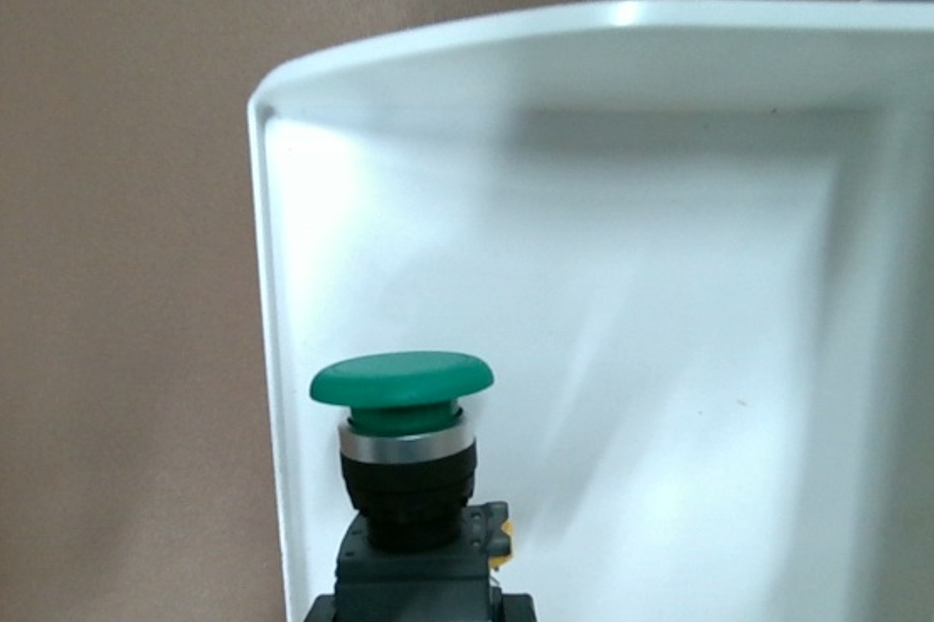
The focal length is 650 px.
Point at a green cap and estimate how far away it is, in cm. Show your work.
Position in the image: (404, 380)
Edge pixels: (315, 398), (480, 390)
Span in the image = sqrt((480 - 315)^2 + (398 - 390)^2) = 165 px
Actual span: about 3.5 cm
Distance = focal length * actual span / span in the image = 650 * 3.5 / 165 = 13.8 cm
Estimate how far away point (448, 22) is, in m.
0.23
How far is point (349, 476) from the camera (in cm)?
13.9
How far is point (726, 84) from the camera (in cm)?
15.0
